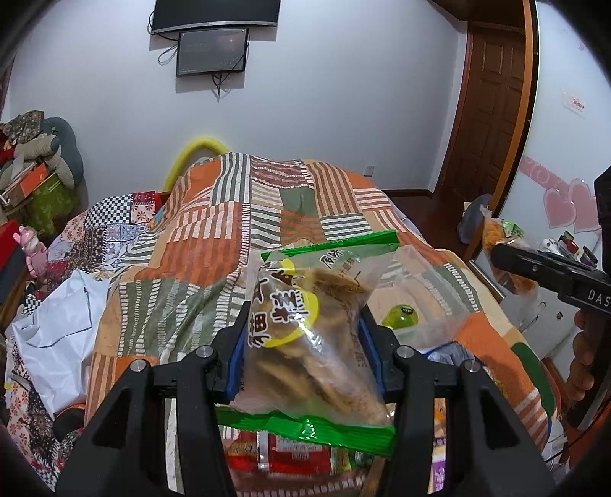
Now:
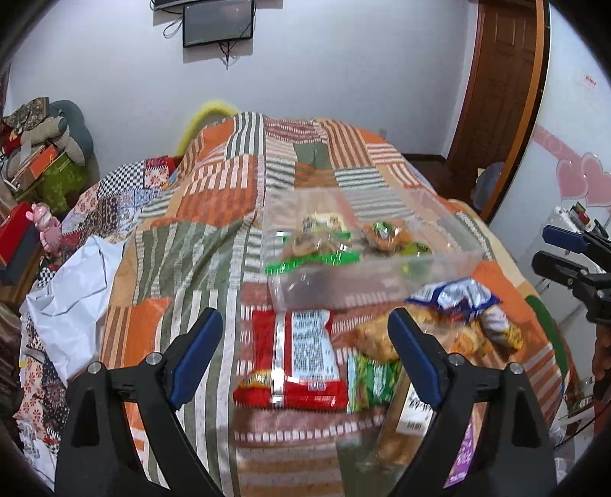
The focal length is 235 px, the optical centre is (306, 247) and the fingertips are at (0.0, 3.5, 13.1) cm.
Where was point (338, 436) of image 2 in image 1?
[322, 493]
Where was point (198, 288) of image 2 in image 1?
[182, 350]
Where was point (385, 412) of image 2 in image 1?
[366, 472]
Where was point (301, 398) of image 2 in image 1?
[286, 466]
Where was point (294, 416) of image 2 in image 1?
[280, 477]
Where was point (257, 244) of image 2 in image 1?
[240, 305]
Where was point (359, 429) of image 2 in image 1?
[342, 487]
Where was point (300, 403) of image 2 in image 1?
[285, 469]
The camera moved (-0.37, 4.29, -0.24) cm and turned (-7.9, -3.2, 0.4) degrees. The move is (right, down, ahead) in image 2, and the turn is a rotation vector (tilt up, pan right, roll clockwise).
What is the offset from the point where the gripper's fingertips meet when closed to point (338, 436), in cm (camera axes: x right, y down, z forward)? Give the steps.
Match in image 1: (322, 493)
Lens distortion: too large to triangulate
Depth by eye ~ 14.9 cm
Right of the camera ~ 2.7 cm
Down from the camera ~ 15.9 cm
Offset = (right, down, depth) - fingertips = (2.7, 15.9, 14.9) - (0.0, 3.5, 13.1) = (2.7, 12.4, 1.8) cm
Would the fingertips close on that exact spot? no
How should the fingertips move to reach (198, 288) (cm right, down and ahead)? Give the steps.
Match in image 1: (182, 350)
Lens distortion: too large to triangulate
Depth by eye ~ 27.1 cm
Right of the camera ~ -13.6 cm
Down from the camera ~ 5.2 cm
Offset = (right, down, depth) - fingertips = (-13.6, 5.2, 27.1) - (0.0, 3.5, 13.1) = (-13.6, 1.7, 14.0) cm
Would the fingertips close on that exact spot? no
